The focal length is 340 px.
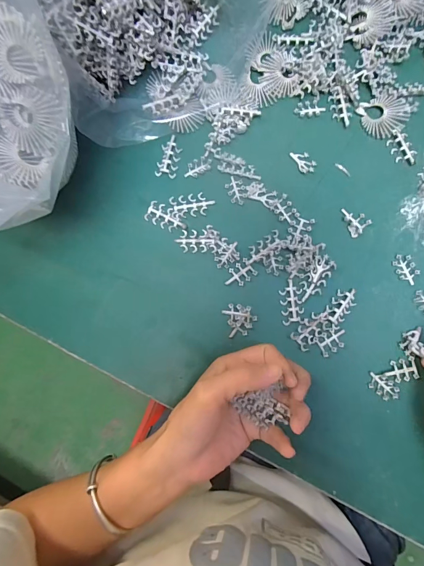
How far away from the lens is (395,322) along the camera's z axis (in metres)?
0.306

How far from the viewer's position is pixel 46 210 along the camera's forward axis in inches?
10.04

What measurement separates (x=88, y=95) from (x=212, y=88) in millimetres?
116

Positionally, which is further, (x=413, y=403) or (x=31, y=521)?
(x=413, y=403)

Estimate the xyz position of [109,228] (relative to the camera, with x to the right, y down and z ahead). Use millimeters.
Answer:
(-98, -52, 328)

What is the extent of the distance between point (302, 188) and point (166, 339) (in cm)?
18.9

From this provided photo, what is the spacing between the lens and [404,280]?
12.21 inches

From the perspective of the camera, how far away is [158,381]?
0.304 metres

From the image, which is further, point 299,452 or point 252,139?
point 252,139

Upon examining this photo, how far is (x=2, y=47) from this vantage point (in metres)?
0.208

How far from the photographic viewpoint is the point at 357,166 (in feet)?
1.063

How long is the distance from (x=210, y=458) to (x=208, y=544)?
5.0 cm

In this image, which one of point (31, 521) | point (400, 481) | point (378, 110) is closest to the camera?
point (31, 521)

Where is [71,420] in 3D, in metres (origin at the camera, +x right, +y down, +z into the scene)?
(-0.427, 0.419, 1.045)

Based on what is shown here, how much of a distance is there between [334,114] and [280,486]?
38.3 centimetres

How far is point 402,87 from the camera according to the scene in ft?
1.070

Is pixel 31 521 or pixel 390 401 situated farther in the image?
pixel 390 401

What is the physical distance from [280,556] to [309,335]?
161mm

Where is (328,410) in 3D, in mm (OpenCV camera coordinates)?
(103, 112, 303)

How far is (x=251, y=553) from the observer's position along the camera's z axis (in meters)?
0.213

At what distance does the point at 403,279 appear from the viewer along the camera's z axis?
31.1 cm

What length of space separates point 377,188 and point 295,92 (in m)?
0.120

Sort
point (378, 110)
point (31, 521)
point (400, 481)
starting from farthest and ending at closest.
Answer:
point (378, 110), point (400, 481), point (31, 521)
